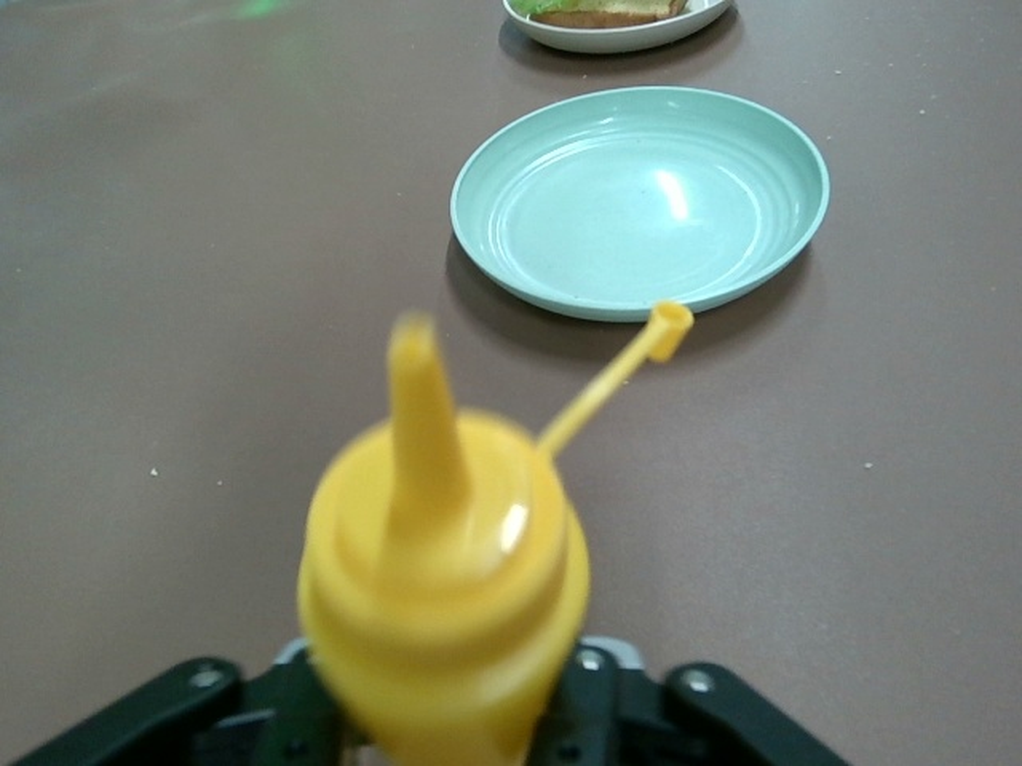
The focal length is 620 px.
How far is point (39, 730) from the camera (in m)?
0.227
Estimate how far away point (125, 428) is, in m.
0.313
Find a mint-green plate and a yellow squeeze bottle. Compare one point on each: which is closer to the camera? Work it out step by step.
Mint-green plate: pixel (612, 203), depth ≈ 35.9 cm
Yellow squeeze bottle: pixel (444, 573), depth ≈ 11.5 cm
Comparison: 11.5 < 35.9
Closer: yellow squeeze bottle
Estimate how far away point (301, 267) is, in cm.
37.3
